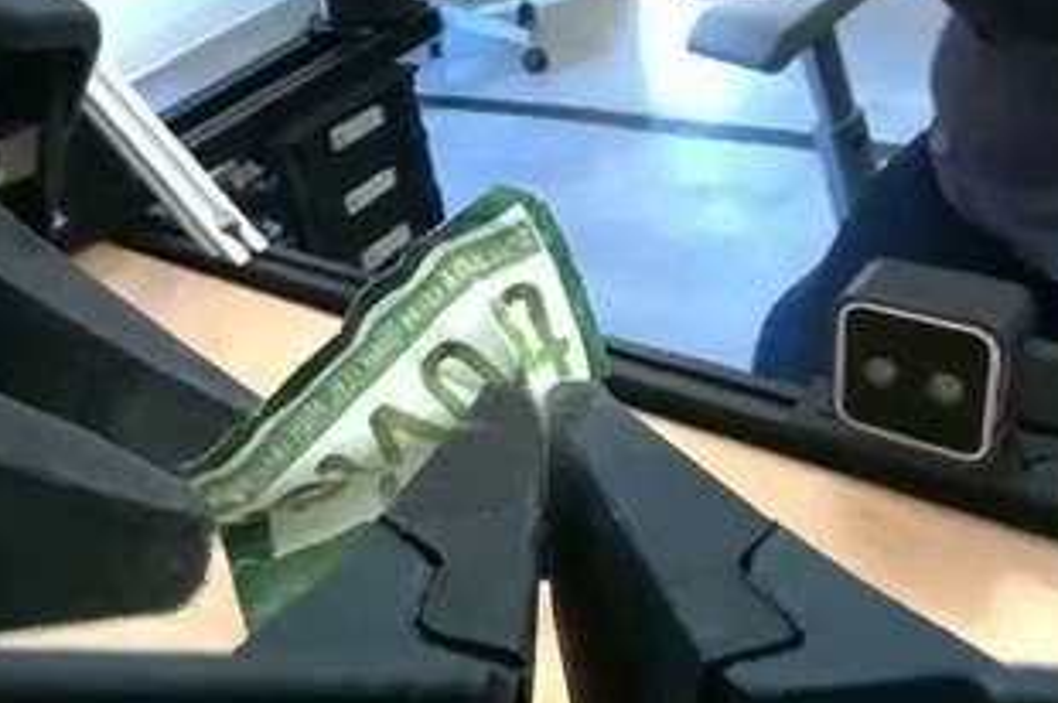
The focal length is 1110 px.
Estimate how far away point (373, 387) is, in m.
0.121
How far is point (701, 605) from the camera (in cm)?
6.4
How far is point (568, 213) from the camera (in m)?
2.118
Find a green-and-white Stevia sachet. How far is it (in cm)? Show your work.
Pixel: (469, 322)
Edges: (219, 520), (572, 262)
Apparent span = sqrt((572 - 219)**2 + (520 - 262)**2) = 437 px
Physical span ~ 4.8 cm
Depth = focal length * physical span / apparent span = 1110 * 4.8 / 437 = 12.2 cm
